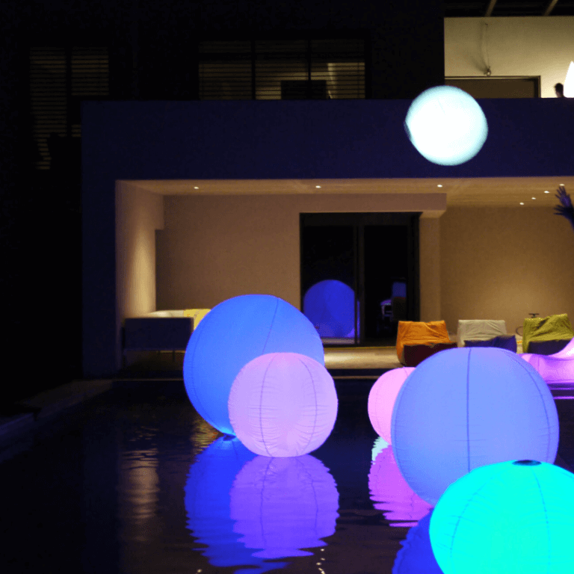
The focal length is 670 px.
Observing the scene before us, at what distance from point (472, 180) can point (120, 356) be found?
5.64m

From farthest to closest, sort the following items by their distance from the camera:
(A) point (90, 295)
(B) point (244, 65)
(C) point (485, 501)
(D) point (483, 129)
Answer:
1. (B) point (244, 65)
2. (A) point (90, 295)
3. (D) point (483, 129)
4. (C) point (485, 501)

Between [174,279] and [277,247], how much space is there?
2005mm

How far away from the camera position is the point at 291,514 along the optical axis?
3761 mm

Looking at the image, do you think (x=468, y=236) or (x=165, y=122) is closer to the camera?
(x=165, y=122)

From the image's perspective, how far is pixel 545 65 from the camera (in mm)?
14041

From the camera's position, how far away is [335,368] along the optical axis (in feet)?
30.6

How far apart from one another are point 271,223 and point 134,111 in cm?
375

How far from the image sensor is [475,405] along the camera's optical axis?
3202 millimetres

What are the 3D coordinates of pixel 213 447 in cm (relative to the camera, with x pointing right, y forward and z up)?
(-60, 543, -130)

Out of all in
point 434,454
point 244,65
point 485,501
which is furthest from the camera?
point 244,65

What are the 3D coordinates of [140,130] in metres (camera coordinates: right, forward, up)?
(-2.06, 9.41, 2.21)

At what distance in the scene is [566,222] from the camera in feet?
45.6

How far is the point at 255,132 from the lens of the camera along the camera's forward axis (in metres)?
9.38

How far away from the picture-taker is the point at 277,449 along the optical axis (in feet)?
15.5

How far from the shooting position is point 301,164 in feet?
30.8

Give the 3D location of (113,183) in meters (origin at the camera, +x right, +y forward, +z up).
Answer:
(-2.44, 9.39, 1.45)

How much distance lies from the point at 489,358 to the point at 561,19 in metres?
13.1

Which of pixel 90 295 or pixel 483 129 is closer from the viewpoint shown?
pixel 483 129

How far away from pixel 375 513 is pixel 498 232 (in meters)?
11.2

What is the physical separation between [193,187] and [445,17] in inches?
288

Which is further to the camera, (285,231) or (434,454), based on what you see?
(285,231)

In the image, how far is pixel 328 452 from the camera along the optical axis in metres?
5.23
